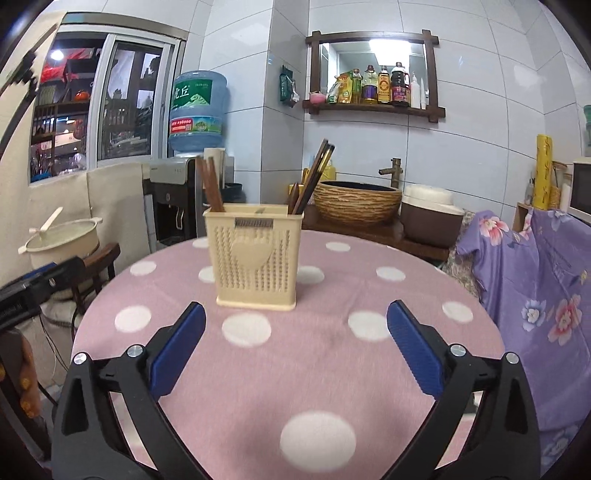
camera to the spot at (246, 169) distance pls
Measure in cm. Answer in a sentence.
From where the picture was taken, the spot at (246, 169) is about 99.8 centimetres away.
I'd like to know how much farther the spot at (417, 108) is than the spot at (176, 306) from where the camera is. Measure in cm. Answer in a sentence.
The spot at (417, 108) is farther from the camera than the spot at (176, 306) by 51.0 centimetres.
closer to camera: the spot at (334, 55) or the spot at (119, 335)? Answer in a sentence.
Of the spot at (334, 55) and the spot at (119, 335), the camera is closer to the spot at (119, 335).
